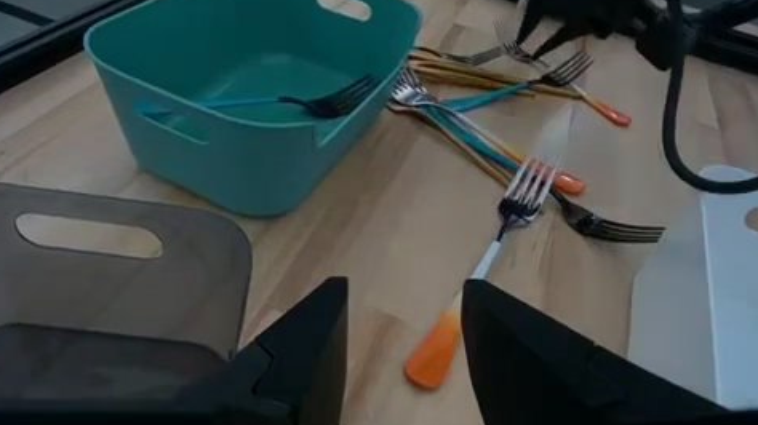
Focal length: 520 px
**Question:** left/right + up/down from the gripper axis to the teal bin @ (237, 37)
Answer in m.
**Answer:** Left by 0.112 meters, then up by 0.050 meters

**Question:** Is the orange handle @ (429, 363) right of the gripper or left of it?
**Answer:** Right

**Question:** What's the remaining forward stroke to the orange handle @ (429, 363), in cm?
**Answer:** 12.2 centimeters

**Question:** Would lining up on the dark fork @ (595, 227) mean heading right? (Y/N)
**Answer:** Y

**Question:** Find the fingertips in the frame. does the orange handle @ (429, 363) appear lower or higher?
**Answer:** Lower

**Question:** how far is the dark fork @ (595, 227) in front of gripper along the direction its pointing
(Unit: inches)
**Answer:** 9.0 inches

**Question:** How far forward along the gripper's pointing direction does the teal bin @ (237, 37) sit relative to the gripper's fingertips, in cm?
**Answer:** 33.2 centimeters

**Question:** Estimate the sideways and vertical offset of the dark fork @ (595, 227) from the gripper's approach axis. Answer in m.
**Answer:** Right by 0.143 meters, then down by 0.070 meters

